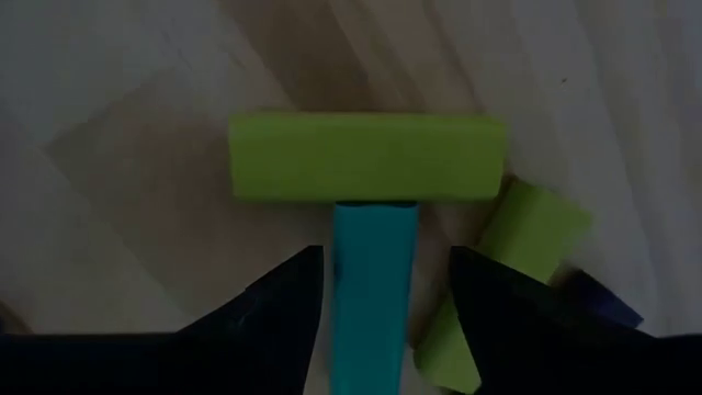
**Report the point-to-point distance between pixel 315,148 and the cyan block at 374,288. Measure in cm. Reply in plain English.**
Around 4.6 cm.

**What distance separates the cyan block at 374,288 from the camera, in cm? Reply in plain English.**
About 10.9 cm.

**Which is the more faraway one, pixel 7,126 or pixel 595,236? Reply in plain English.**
Pixel 595,236, I'd say.

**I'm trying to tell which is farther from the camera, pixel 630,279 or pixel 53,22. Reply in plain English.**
The more distant is pixel 630,279.

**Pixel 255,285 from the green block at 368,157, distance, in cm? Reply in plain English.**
About 4.4 cm.

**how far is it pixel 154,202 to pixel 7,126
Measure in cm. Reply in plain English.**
I'd say 4.4 cm.

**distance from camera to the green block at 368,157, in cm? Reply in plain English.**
Roughly 9.6 cm from the viewpoint.

